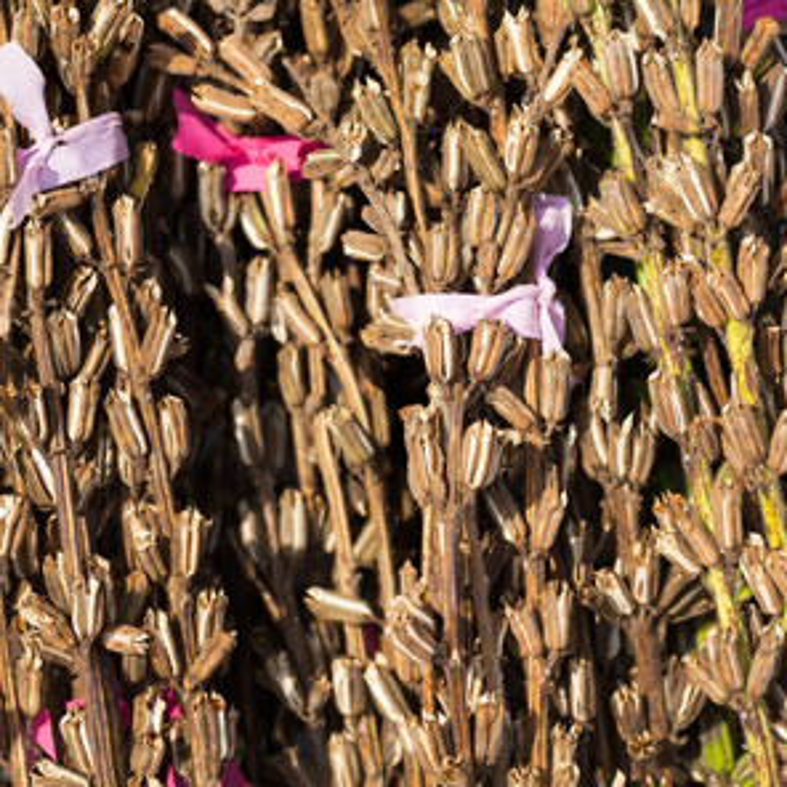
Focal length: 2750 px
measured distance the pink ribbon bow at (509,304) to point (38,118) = 0.179m
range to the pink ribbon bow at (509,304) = 0.974m
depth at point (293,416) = 1.031m
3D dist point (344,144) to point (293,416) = 0.114m
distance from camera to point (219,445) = 1.042m
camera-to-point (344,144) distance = 0.980m
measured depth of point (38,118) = 0.973m
